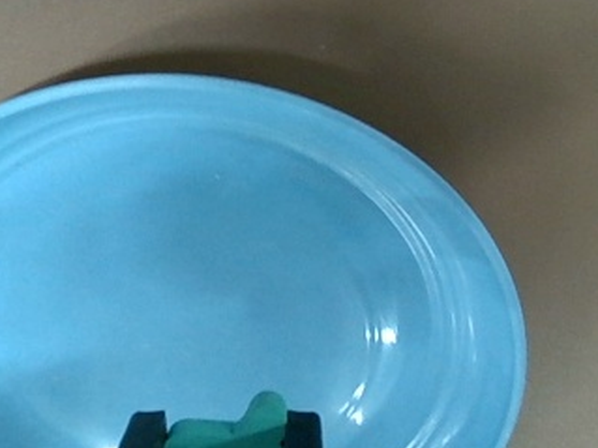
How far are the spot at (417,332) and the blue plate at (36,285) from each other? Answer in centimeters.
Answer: Approximately 11.3 centimetres.
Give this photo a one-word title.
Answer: Plate
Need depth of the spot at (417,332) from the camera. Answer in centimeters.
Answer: Maybe 22.1 centimetres.
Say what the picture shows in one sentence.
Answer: A shiny blue oval plate sits on a brown surface, with a green object between dark gripper fingers at the bottom edge.
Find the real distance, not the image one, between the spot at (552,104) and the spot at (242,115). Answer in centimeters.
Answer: About 8.5 centimetres.
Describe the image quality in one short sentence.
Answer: The image is somewhat soft and grainy, with a few bright glare spots.
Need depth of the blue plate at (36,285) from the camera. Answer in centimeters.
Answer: The camera is 20.9 centimetres from the blue plate at (36,285).
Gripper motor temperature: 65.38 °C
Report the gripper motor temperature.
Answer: The gripper motor temperature is 65.38 °C.
